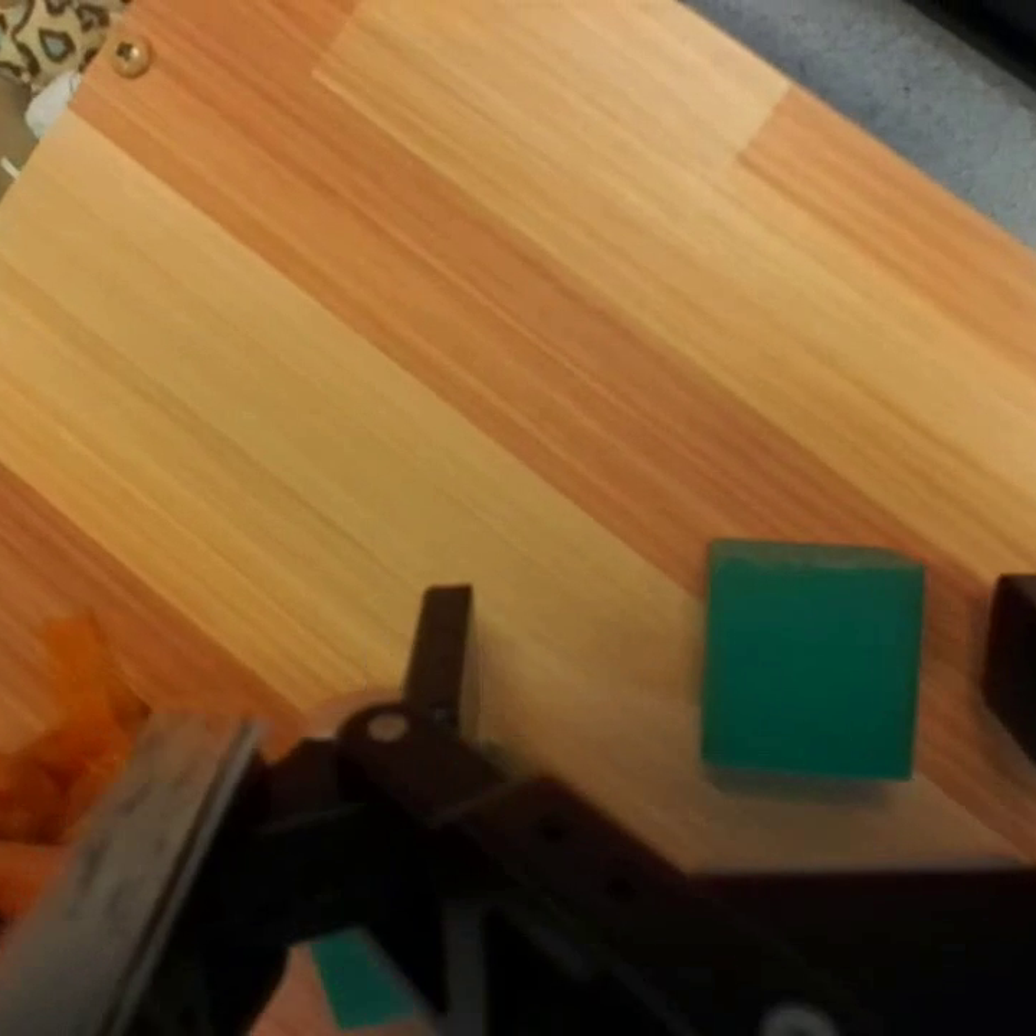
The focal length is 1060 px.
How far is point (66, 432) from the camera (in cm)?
19.8
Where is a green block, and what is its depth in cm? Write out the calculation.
Pixel: (813, 606)
Edges: (806, 774), (818, 546)
Size in the image = sqrt((818 - 806)^2 + (774 - 546)^2) = 228 px
True size: about 3.6 cm
Depth = focal length * true size / size in the image = 1060 * 3.6 / 228 = 16.7 cm
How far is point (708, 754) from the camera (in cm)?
17.0
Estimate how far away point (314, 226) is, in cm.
18.9
